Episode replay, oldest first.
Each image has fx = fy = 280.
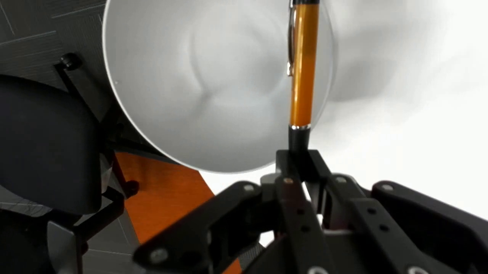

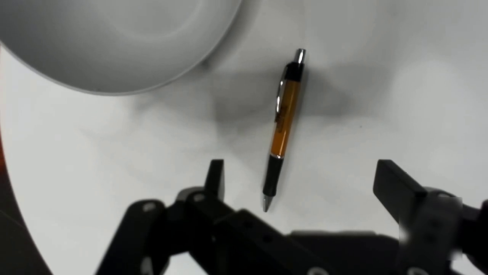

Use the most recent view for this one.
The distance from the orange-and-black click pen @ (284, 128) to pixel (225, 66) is 70 mm.
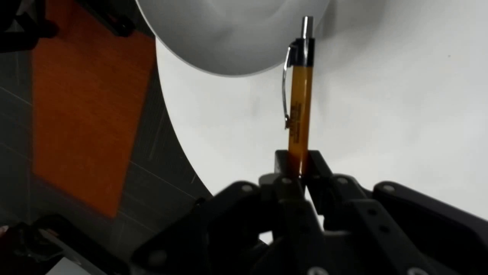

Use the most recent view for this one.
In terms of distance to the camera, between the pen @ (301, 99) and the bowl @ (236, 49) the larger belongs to the bowl.
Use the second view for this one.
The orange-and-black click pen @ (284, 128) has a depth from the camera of 228 mm.
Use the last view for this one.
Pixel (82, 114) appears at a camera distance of 1508 mm.
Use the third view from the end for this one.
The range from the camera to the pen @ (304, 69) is 142 mm.
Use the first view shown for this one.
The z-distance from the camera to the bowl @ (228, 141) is 258 mm.
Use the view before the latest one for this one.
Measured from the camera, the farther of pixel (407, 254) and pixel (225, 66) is pixel (225, 66).
